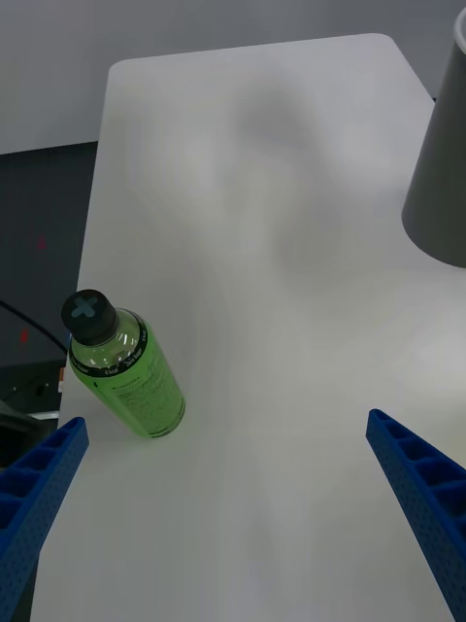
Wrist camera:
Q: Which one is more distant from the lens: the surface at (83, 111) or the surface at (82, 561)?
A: The surface at (83, 111)
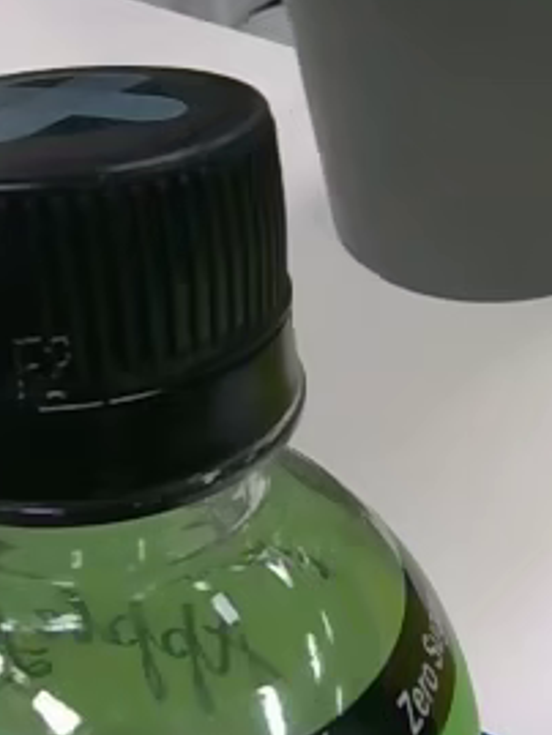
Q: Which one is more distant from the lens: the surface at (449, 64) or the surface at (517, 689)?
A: The surface at (449, 64)
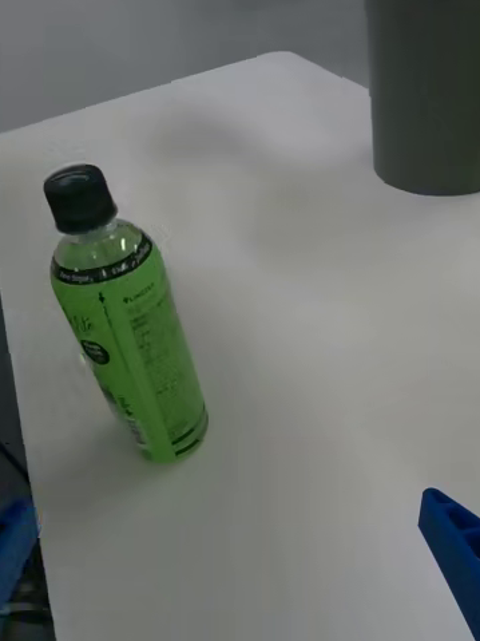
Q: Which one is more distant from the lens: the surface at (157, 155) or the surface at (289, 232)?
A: The surface at (157, 155)
